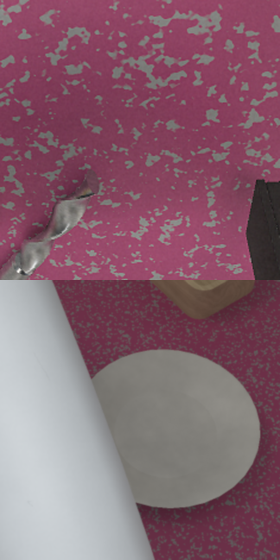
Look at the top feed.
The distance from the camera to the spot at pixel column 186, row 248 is 6.9 inches.
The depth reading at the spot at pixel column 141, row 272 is 7.2 inches.
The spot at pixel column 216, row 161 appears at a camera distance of 5.9 inches.
